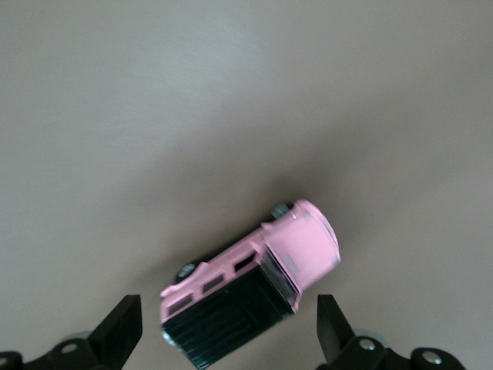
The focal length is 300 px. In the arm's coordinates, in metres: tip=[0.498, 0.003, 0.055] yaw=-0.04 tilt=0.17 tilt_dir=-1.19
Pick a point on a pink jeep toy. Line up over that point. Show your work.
Pink jeep toy: at (228, 297)
Going straight down, the gripper lands at: (229, 288)
Gap right in the picture ≈ -0.001 m
Gap up in the picture ≈ -0.006 m
Picture right, in the arm's axes = (cos(yaw), sin(yaw)) = (cos(-0.04), sin(-0.04)) = (0.999, -0.040)
Picture up, in the arm's axes = (-sin(yaw), cos(yaw)) = (0.040, 0.999)
Move = gap right · picture right + gap up · picture up = -0.001 · (0.999, -0.040) + (-0.006) · (0.040, 0.999) = (-0.001, -0.006) m
Goal = tip + move = (0.498, 0.003) + (-0.001, -0.006) = (0.497, -0.003) m
Length of the move = √((-0.001)² + (-0.006)²) = 0.006 m
Already lined up (within 0.02 m)? 0.006 < 0.02, so yes
